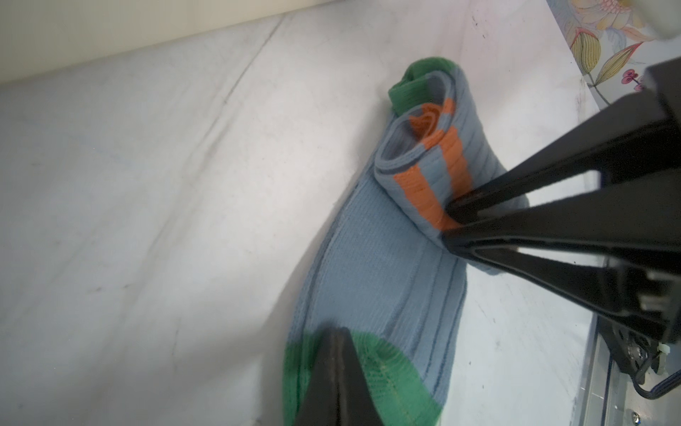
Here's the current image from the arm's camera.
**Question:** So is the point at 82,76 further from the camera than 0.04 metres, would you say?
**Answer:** yes

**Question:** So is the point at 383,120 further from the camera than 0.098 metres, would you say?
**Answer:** yes

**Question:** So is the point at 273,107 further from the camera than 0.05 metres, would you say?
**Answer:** yes

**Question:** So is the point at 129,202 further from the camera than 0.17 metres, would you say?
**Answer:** no

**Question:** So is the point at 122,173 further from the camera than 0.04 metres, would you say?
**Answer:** yes

